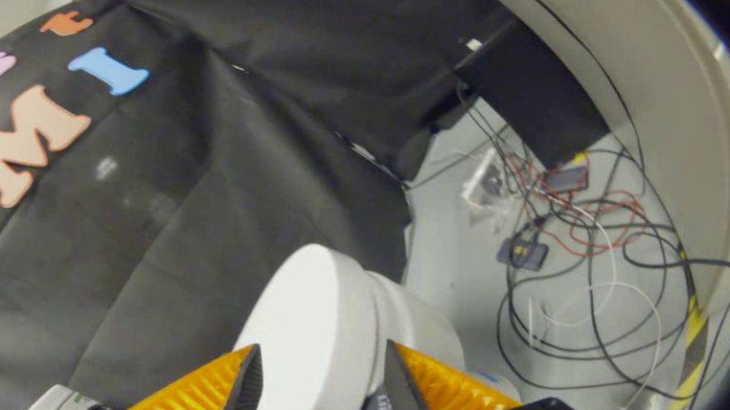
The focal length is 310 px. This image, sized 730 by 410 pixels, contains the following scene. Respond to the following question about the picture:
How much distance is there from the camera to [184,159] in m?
0.716

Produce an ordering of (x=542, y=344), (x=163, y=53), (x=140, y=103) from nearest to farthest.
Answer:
(x=542, y=344) → (x=140, y=103) → (x=163, y=53)

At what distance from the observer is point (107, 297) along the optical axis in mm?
469

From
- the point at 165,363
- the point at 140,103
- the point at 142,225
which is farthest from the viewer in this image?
the point at 140,103

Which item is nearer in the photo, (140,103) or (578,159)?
(578,159)

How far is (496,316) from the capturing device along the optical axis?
524mm

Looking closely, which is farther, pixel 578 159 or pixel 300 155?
pixel 300 155

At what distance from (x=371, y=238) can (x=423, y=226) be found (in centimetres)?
16.9

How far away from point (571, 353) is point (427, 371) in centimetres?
40.6

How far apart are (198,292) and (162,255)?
0.425 feet

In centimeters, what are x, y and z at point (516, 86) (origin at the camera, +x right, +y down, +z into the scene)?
(27.1, -24.0, 47.0)

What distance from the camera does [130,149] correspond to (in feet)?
2.045

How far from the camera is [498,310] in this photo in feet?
1.735

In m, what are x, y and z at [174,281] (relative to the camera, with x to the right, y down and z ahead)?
(-0.416, 0.188, 0.581)

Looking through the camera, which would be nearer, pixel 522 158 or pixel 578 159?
pixel 578 159

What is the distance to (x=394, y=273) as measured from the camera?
939 millimetres

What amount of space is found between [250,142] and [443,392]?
2.958ft

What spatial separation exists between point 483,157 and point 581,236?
43.0cm

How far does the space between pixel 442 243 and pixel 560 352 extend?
0.494m

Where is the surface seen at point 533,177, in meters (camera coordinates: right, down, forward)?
(0.376, -0.076, 0.628)

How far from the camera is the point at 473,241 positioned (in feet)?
2.355

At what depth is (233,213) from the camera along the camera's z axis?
74.4 cm

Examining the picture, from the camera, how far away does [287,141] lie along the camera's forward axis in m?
0.902
